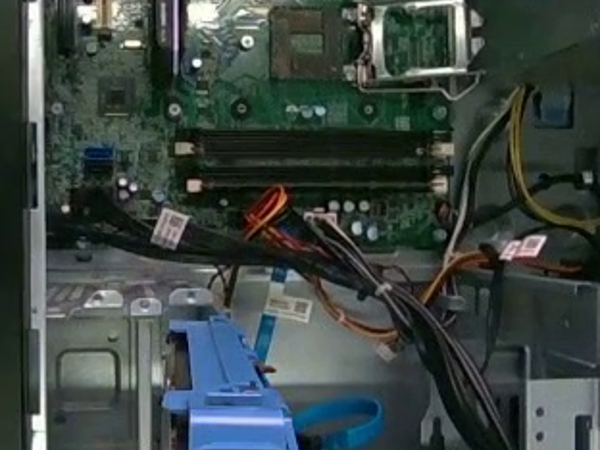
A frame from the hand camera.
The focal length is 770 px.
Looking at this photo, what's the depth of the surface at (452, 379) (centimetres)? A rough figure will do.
I'd say 37 cm.
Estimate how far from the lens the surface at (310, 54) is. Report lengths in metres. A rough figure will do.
0.45 m from the camera.
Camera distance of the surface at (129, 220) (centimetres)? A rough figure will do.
It's roughly 36 cm from the lens.
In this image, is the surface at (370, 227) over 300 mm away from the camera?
yes
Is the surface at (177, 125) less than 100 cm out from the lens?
yes
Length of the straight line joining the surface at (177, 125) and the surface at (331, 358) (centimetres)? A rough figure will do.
17 cm
